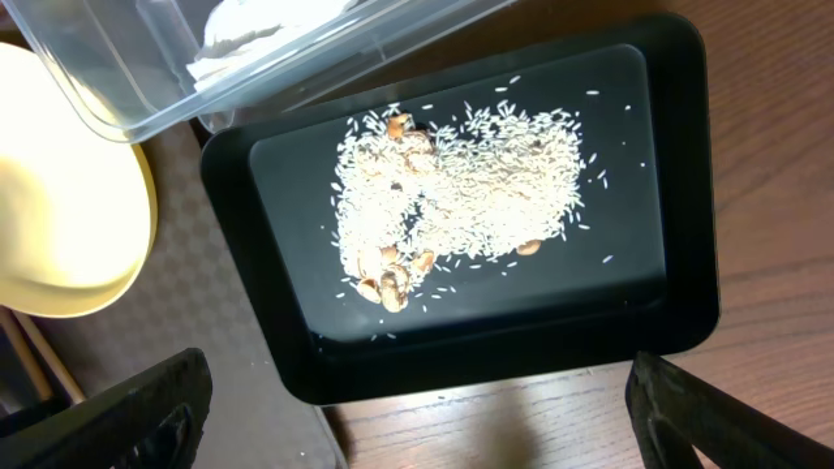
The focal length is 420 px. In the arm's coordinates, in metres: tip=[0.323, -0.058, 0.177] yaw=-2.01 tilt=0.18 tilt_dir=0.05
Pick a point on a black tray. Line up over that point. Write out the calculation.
Black tray: at (577, 312)
Spot straight below the gripper: (439, 210)
Offset right in the image ≈ 0.095 m
Offset up in the image ≈ -0.069 m
Image right, in the arm's axes = (cos(yaw), sin(yaw)) = (cos(-2.01), sin(-2.01)) = (-0.425, -0.905)
Image up, in the arm's axes = (-sin(yaw), cos(yaw)) = (0.905, -0.425)
Move = offset right × image right + offset up × image up = 0.095 × (-0.425, -0.905) + (-0.069) × (0.905, -0.425) = (-0.103, -0.057) m
New position = tip + move = (0.323, -0.058) + (-0.103, -0.057) = (0.220, -0.115) m
Length of the move = √((-0.103)² + (-0.057)²) = 0.118 m
Lined up before moving (within 0.02 m)? 0.118 ≥ 0.02, so no
